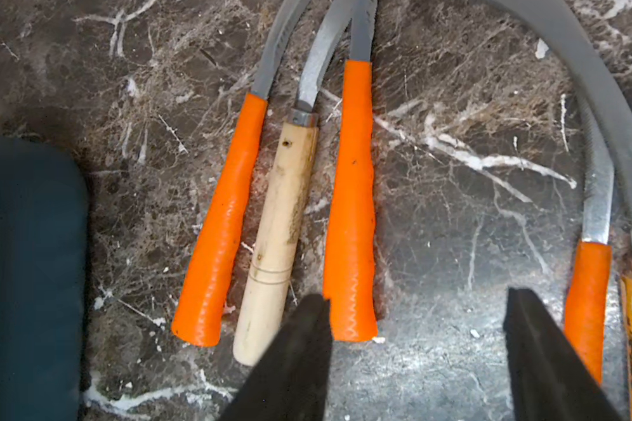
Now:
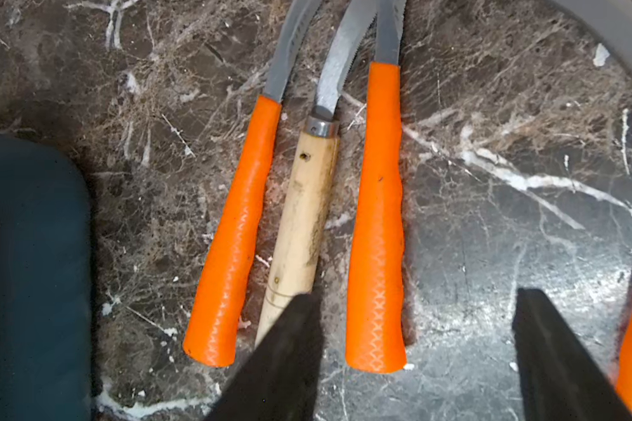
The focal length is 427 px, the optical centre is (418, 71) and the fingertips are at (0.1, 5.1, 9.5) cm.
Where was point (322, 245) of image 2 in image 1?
[302, 229]
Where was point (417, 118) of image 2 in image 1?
[387, 109]
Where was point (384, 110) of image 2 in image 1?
[358, 103]
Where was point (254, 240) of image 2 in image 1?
[240, 227]
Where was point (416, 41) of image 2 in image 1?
[386, 41]
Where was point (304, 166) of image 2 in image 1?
[286, 152]
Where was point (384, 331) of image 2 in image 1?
[356, 305]
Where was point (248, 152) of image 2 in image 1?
[236, 146]
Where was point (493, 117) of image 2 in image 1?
[452, 106]
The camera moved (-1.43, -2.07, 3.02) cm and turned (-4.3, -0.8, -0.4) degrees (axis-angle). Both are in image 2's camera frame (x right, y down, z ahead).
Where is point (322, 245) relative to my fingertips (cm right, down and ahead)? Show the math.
Match in image 1: (302, 229)
Lens distortion: small
Without the rotation = (302, 229) rotated by (4.3, 0.8, 0.4) degrees = (310, 192)
Disparity in y = 192 − 245 = -53 px
Pixels from centre = 192 − 71 = 121 px
Depth = (focal length × move down − pixels from centre × move ahead) ÷ disparity = (427 × (-2.07) − 121 × 3.02) ÷ (-53) = (-883.89 − 365.42) ÷ (-53) = -1249.31 ÷ (-53) = 23.6 cm
Right of the camera ≈ -5.3 cm
Down from the camera ≈ 9.0 cm
Offset = (right, down, depth) − fingertips = (-5.3, 9.0, 23.6) − (0.1, 5.1, 9.5) = (-5.4, 3.9, 14.1) cm
Between the fingers? no
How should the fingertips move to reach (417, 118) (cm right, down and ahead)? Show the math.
Match in image 1: (387, 109)
Lens distortion: small
Without the rotation = (387, 109) rotated by (4.3, 0.8, 0.4) degrees = (393, 77)
Disparity in y = 77 − 118 = -41 px
Pixels from centre = 77 − 71 = 6 px
Depth = (focal length × move down − pixels from centre × move ahead) ÷ disparity = (427 × (-2.07) − 6 × 3.02) ÷ (-41) = (-883.89 − 18.12) ÷ (-41) = -902.01 ÷ (-41) = 22.0 cm
Right of the camera = (x − centre x) × depth ÷ focal length = (417 − 418) × 22.0 ÷ 427 = -0.1 cm
Down from the camera = (y − centre y) × depth ÷ focal length = (118 − 71) × 22.0 ÷ 427 = 2.4 cm
Offset = (right, down, depth) − fingertips = (-0.1, 2.4, 22.0) − (0.1, 5.1, 9.5) = (-0.2, -2.7, 12.5) cm
Between the fingers? no
